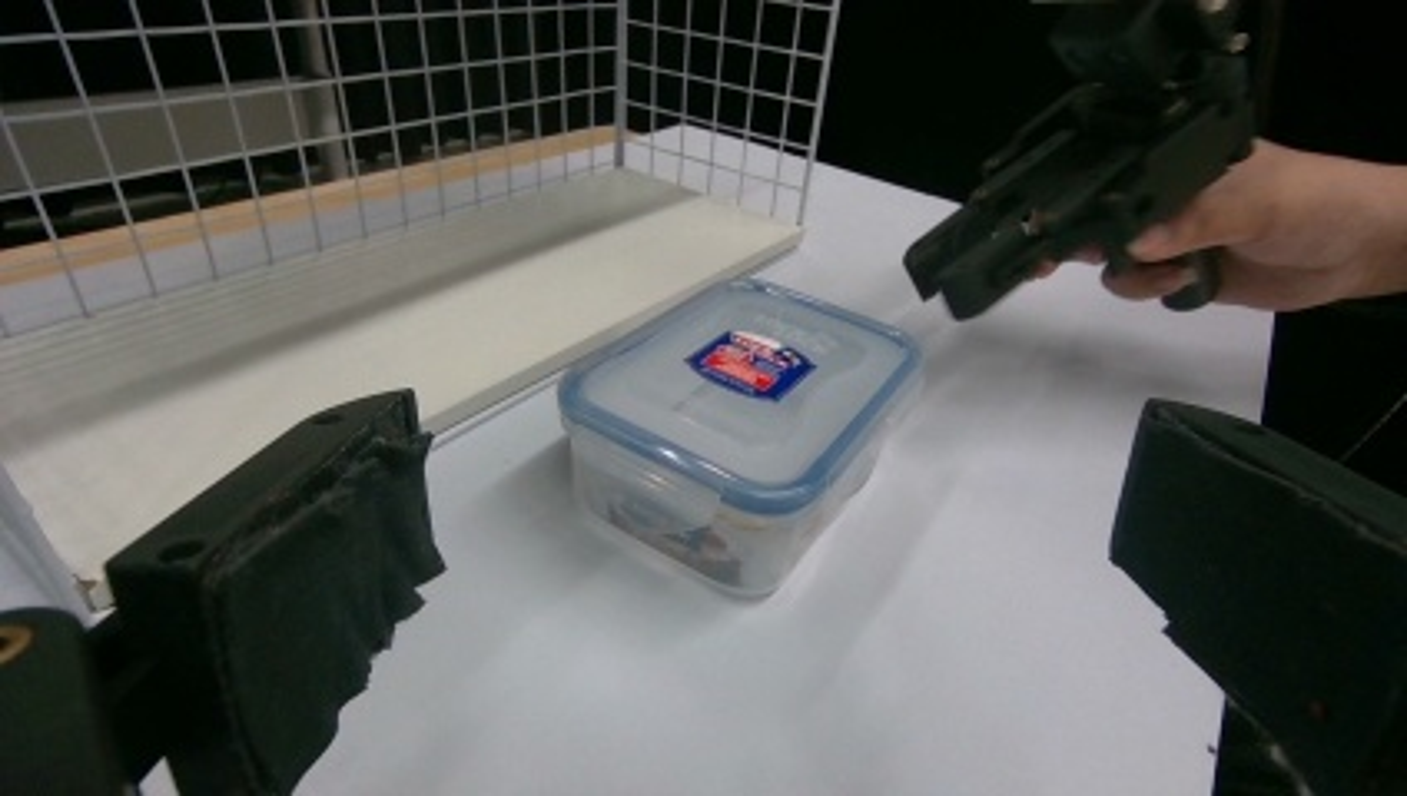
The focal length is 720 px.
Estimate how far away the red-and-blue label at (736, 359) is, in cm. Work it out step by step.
Actual size ≈ 3.6 cm
Edge pixels: (702, 348), (800, 381)
Apparent size = √((800 - 702)² + (381 - 348)²) = 103 px
Depth = focal length × actual size / apparent size = 720 × 3.6 / 103 = 25.2 cm
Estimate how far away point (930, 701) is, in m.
0.205
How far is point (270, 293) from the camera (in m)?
0.331
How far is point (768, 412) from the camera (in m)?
0.226
